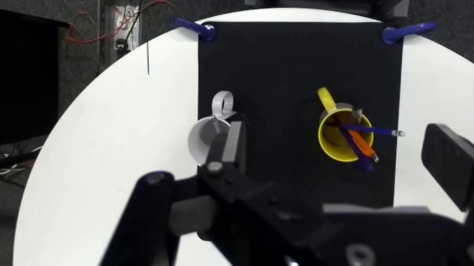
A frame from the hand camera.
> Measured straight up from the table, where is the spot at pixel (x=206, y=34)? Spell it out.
nineteen millimetres
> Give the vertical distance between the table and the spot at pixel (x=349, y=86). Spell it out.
zero millimetres
